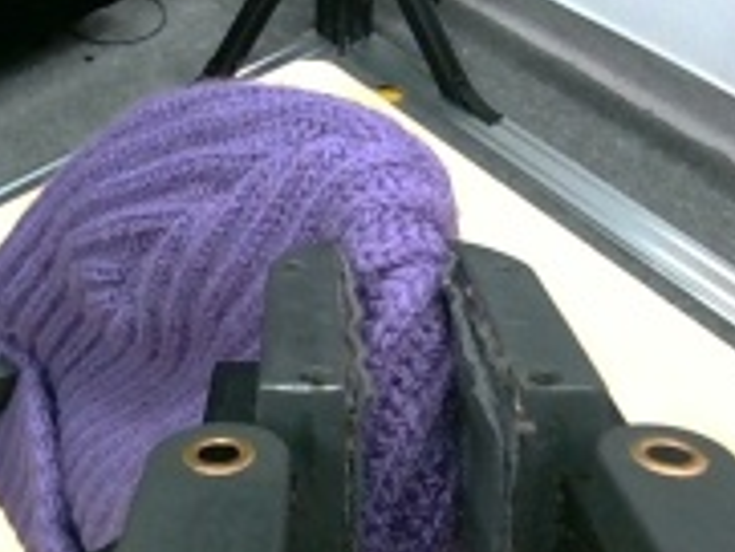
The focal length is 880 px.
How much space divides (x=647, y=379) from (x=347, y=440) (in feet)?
1.360

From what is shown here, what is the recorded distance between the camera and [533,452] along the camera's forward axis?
0.260 feet

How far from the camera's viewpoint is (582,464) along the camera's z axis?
0.080 m

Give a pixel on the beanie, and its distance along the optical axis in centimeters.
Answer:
[209,261], 15.2 centimeters

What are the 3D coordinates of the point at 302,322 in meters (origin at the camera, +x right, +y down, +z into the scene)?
(-0.007, 0.005, 0.089)

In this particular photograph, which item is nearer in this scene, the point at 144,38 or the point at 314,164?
the point at 314,164

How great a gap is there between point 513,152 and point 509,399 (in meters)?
1.419

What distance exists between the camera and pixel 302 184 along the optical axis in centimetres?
13.9

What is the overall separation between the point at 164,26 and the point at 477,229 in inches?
53.85

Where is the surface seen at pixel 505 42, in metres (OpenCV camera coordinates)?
(0.259, -0.443, 1.680)

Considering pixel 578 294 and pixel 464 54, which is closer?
pixel 578 294

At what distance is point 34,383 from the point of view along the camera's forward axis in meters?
0.204

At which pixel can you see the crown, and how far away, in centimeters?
(395, 363), 9.9 centimeters

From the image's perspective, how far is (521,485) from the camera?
8.0 centimetres

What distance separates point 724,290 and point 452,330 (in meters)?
1.270

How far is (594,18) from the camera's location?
159.7 centimetres

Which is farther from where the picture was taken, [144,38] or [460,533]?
[144,38]

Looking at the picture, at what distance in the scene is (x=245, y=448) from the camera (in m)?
0.071

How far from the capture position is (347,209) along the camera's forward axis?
0.428ft
